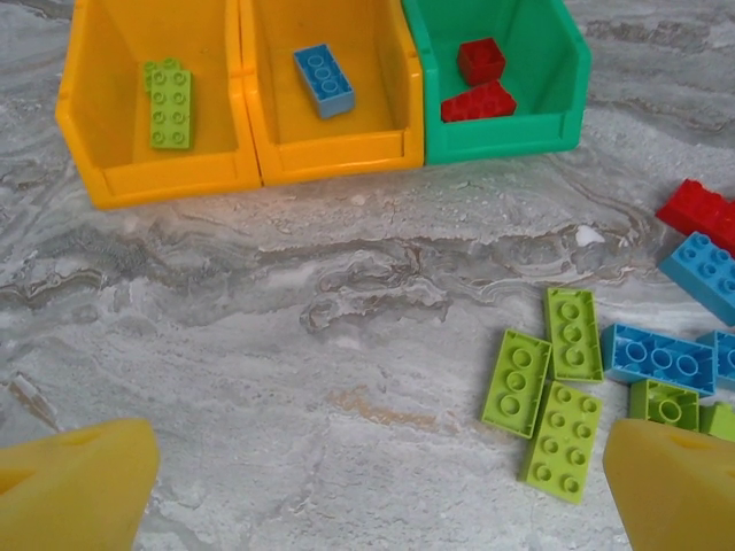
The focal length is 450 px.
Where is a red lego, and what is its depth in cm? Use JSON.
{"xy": [480, 60], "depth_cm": 38.9}
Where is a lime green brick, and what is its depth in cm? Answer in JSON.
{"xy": [572, 332], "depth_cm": 30.7}
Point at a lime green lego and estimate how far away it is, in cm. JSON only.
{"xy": [555, 467], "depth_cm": 26.2}
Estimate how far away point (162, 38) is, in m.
0.39
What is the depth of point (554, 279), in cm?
33.0
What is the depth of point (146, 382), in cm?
29.8
